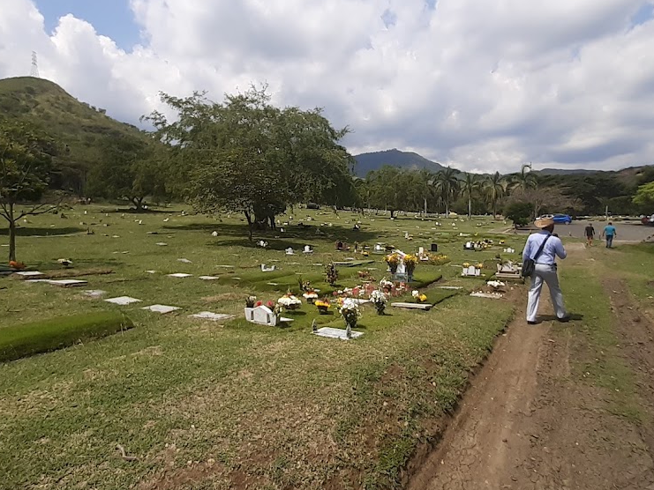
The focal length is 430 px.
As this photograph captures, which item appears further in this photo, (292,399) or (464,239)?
(464,239)

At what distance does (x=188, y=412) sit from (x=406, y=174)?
253 feet

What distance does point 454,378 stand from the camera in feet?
23.3

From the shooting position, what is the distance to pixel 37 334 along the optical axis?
734 cm

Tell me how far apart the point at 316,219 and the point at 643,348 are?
38460mm

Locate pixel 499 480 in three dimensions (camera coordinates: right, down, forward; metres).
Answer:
(1.87, 2.58, 4.89)

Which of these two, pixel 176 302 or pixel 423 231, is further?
pixel 423 231

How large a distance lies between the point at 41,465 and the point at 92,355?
304cm

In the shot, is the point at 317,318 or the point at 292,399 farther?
the point at 317,318

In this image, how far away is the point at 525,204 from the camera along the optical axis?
6136 cm

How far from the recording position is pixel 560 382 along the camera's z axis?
737 centimetres

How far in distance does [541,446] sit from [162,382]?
501 cm

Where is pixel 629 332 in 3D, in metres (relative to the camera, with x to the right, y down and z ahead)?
(6.84, 1.98, 10.18)

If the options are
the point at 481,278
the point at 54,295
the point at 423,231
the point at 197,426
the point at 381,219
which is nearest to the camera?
the point at 197,426

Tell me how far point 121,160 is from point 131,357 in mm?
59271

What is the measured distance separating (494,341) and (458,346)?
1400 millimetres

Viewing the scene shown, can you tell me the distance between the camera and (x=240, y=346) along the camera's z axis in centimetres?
765

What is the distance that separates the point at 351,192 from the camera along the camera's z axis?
3741 cm

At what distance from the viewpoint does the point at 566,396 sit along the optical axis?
6.86m

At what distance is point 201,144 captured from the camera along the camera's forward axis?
105 ft

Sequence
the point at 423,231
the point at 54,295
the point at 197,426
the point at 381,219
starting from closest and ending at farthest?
the point at 197,426, the point at 54,295, the point at 423,231, the point at 381,219

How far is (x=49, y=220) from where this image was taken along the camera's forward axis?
34224 millimetres

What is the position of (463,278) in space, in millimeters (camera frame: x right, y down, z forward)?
(5140, 1240, 16678)
